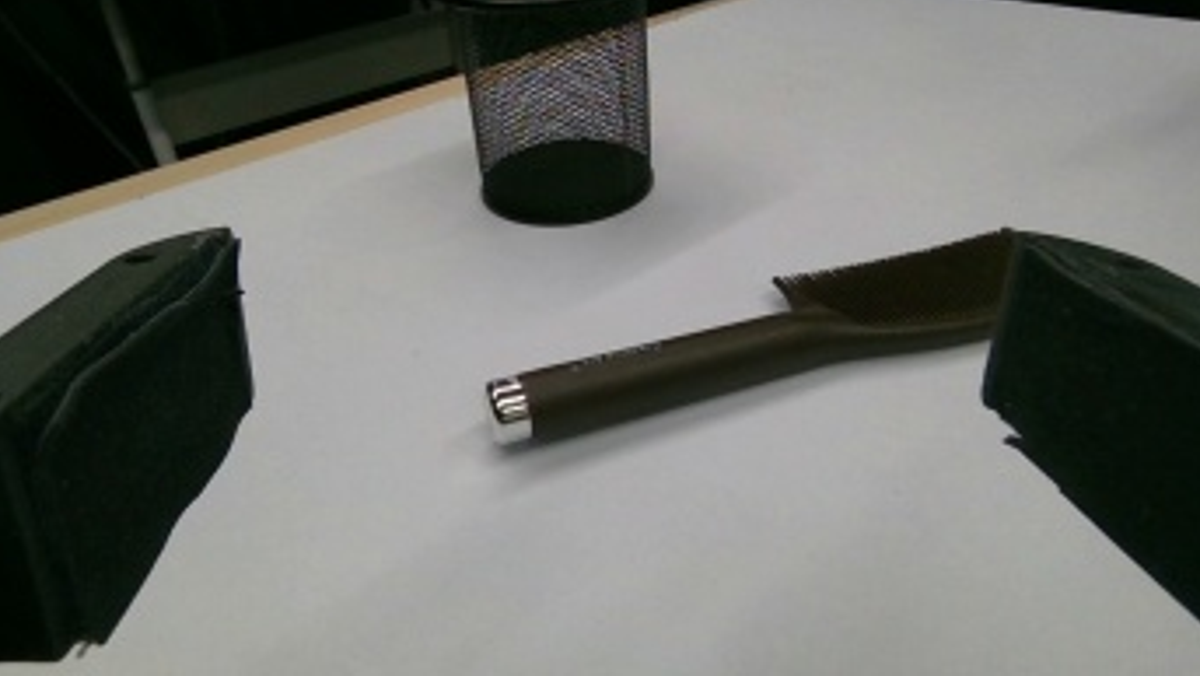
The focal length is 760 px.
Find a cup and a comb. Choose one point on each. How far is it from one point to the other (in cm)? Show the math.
Cup: at (551, 8), depth ≈ 28.6 cm
Comb: at (914, 299), depth ≈ 25.6 cm
Gap in the image plane ≈ 16.4 cm
Depth gap = 28.6 - 25.6 = 3.0 cm
Total distance = sqrt(gap in the image plane^2 + depth gap^2) = sqrt(16.4^2 + 3.0^2) = 16.7 cm
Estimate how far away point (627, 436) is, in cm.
22.4
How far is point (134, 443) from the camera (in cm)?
7.0
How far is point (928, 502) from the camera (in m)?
0.194
